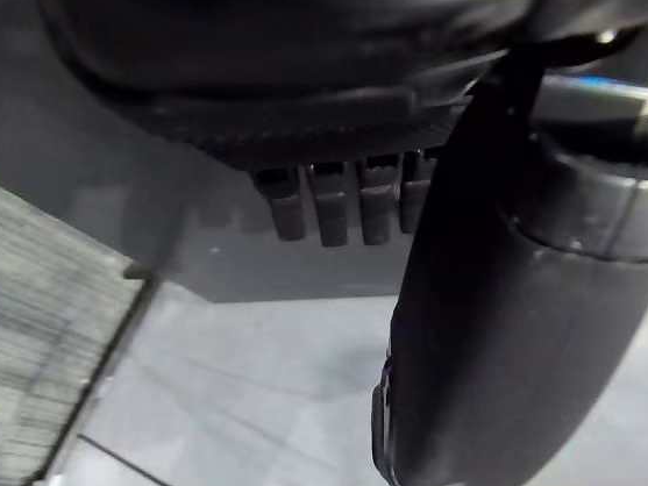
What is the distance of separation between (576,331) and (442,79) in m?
0.040

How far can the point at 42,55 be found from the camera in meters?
0.146

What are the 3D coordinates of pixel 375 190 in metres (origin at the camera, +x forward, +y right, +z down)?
(0.121, 0.018, -0.018)

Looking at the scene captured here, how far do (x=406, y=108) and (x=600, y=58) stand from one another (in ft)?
0.086

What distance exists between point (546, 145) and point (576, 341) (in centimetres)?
2.6

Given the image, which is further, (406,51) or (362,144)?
(362,144)

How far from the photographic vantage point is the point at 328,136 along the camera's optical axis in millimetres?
69

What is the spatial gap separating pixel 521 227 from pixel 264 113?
45 mm

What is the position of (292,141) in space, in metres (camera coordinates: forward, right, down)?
(0.072, -0.006, -0.021)

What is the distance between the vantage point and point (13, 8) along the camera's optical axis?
0.426 feet

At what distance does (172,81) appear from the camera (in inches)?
2.24

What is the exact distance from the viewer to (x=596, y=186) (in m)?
0.036

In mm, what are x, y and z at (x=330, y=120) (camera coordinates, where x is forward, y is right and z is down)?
(61, 1, -21)

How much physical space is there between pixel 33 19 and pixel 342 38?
0.146m

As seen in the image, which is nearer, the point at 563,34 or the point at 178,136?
the point at 563,34

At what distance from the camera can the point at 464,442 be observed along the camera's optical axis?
0.058 meters

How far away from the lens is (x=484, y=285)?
0.151ft

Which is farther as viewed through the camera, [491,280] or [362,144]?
[362,144]

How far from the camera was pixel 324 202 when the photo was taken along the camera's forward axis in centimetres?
12.7

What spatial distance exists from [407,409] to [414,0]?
0.065m

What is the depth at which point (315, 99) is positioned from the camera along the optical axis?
2.22 inches
